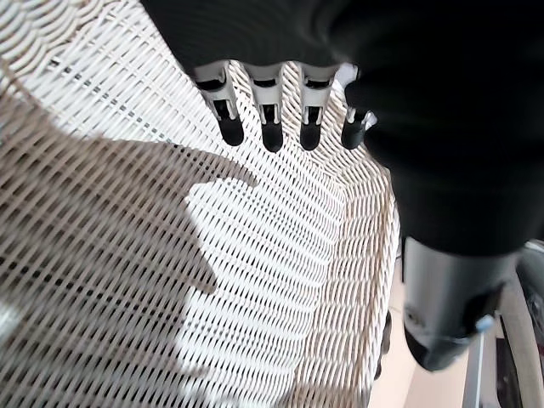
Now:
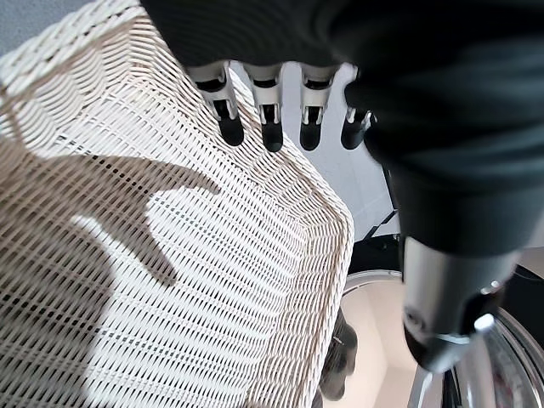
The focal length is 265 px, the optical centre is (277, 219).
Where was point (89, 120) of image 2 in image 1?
[90, 48]
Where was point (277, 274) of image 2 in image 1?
[317, 239]
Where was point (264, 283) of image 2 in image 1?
[304, 250]
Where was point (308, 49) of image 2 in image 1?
on the gripper
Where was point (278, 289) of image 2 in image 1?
[319, 256]
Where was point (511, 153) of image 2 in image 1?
on the gripper
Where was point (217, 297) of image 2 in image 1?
[253, 266]
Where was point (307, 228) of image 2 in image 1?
[344, 188]
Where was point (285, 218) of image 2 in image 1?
[320, 176]
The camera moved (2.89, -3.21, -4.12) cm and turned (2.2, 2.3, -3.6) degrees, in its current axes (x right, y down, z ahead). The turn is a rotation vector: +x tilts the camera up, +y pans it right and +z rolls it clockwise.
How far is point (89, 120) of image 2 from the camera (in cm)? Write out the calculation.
In image 1: (90, 48)
Lens distortion: small
With the camera's turn undone = (90, 48) rotated by (-2.2, -2.3, 3.6) degrees = (90, 46)
Parallax in y = 46 - 120 = -74 px
Pixels from centre = 46 - 219 = -173 px
Depth = (focal length * move down - pixels from centre * move ahead) / parallax = (265 * (-3.21) - (-173) * (-4.12)) / (-74) = (-850.65 - 712.76) / (-74) = -1563.41 / (-74) = 21.1 cm
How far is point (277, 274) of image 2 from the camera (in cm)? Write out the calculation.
In image 1: (317, 239)
Lens distortion: small
With the camera's turn undone = (317, 239) rotated by (-2.2, -2.3, 3.6) degrees = (305, 251)
Parallax in x = 305 - 277 = 28 px
Pixels from centre = 305 - 277 = 28 px
Depth = (focal length * move right - pixels from centre * move ahead) / parallax = (265 * 2.89 - 28 * (-4.12)) / 28 = (765.85 - (-115.36)) / 28 = 881.21 / 28 = 31.5 cm
